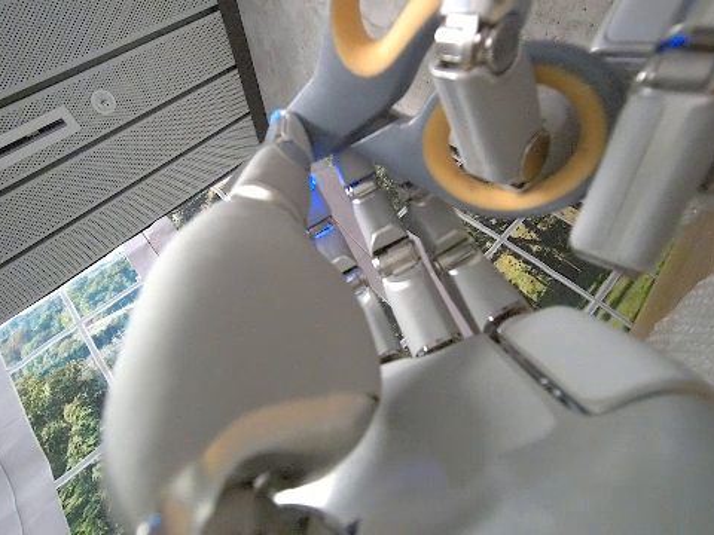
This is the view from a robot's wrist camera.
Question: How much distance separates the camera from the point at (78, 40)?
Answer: Maybe 0.998 m.

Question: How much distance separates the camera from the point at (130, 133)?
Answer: Maybe 1.209 m.

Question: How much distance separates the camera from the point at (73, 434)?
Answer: Maybe 0.477 m.

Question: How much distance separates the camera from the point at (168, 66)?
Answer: Maybe 1.208 m.

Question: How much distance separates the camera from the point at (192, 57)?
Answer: Maybe 1.254 m.

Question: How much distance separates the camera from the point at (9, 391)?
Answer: Maybe 0.495 m.

